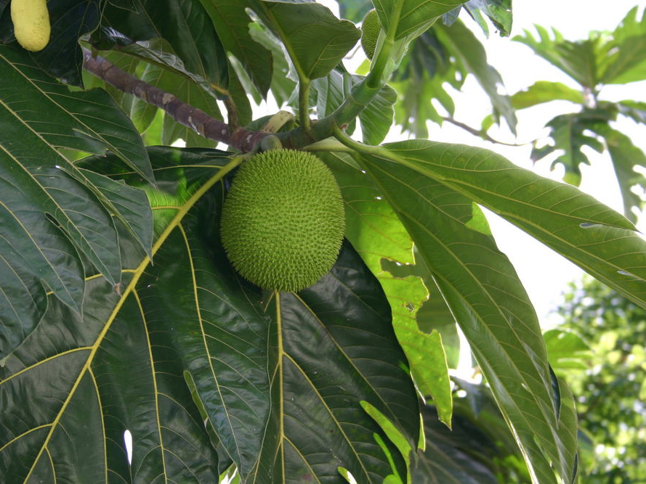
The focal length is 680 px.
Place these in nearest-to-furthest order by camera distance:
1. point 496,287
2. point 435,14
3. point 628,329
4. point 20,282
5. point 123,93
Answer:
point 20,282, point 435,14, point 496,287, point 123,93, point 628,329

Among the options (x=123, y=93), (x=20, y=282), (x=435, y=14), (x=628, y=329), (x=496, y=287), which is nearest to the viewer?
(x=20, y=282)

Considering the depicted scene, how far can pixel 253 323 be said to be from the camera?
0.94 meters

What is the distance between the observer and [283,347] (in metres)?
1.08

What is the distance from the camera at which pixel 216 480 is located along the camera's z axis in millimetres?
873

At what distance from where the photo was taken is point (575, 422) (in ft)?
3.42

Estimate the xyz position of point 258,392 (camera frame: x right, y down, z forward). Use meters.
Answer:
(-0.08, 0.20, 0.88)

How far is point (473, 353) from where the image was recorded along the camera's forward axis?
1.06 metres

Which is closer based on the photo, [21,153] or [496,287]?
[21,153]

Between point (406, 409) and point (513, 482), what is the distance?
1.02 metres

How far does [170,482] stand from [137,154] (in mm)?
411

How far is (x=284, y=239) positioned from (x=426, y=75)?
231 centimetres

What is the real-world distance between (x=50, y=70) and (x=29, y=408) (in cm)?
40

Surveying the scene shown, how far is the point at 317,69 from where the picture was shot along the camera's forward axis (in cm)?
96

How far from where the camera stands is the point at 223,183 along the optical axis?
101 cm

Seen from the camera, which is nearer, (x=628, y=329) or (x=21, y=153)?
(x=21, y=153)

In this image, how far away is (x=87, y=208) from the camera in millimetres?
758

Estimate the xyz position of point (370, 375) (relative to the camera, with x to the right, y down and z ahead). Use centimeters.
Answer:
(8, 21, 109)

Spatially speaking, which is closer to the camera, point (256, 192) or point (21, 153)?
point (21, 153)

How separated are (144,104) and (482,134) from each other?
1862mm

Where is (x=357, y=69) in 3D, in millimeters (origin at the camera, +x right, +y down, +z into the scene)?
(95, -472, 1851)

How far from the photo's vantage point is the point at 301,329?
1090 millimetres

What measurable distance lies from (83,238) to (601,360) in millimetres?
5676
